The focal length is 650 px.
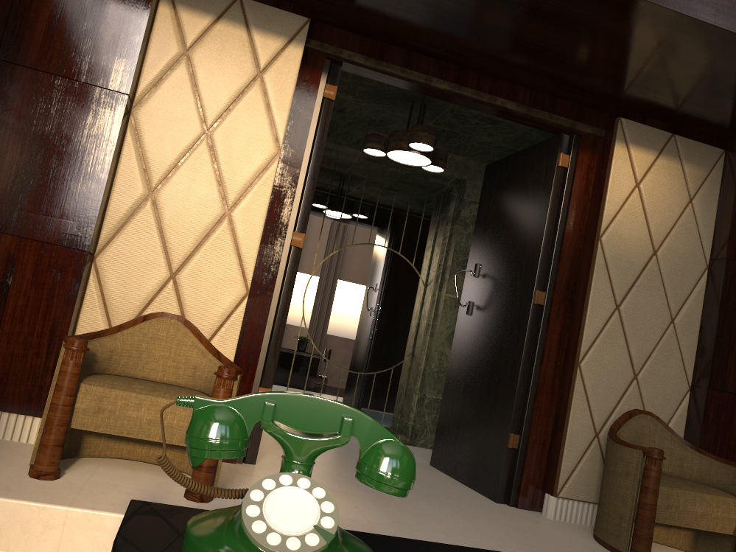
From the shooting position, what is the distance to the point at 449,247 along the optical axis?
4.61 metres

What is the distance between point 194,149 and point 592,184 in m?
1.86

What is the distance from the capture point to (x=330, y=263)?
4643mm

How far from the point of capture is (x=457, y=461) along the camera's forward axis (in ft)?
11.2

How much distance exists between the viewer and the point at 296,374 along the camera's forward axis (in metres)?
4.54

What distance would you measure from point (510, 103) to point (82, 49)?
1841 mm

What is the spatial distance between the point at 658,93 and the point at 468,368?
5.34ft

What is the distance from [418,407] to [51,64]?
3.08 meters

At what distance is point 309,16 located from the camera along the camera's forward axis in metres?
2.77

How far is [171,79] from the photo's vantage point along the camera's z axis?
8.45 ft

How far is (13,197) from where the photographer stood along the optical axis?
7.63 ft

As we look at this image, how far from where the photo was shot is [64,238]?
2.36 m

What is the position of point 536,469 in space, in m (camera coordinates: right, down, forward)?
(0.77, 0.89, 3.00)

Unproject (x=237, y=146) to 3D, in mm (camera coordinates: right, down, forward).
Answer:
(-524, -521, 2625)

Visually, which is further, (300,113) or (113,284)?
(300,113)

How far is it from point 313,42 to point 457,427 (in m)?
2.07

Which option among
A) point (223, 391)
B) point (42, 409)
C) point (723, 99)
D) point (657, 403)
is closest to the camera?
point (223, 391)

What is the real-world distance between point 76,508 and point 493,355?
2.13m

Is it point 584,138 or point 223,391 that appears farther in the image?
point 584,138

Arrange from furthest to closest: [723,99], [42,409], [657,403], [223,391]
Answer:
[657,403] → [723,99] → [42,409] → [223,391]

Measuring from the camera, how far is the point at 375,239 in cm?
473

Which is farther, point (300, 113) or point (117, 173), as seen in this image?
point (300, 113)

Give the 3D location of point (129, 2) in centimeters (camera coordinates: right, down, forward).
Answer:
(-90, -103, 247)
